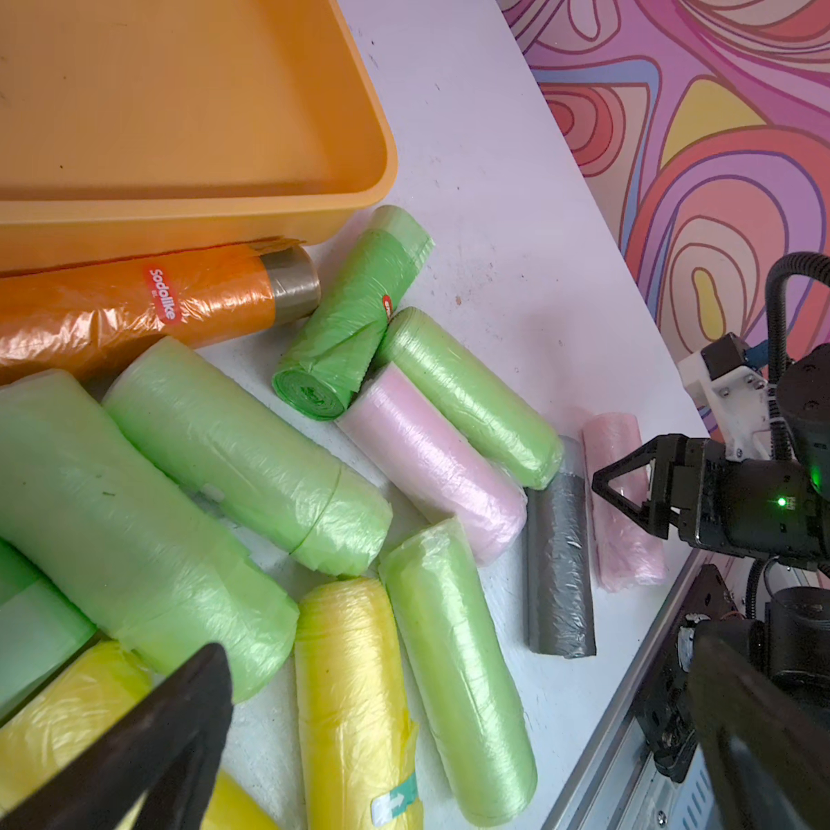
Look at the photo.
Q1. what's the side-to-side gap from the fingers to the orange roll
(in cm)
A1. 14.5 centimeters to the left

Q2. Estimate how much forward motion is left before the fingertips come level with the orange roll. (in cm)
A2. 13.4 centimeters

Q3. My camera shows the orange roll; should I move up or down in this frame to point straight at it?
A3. up

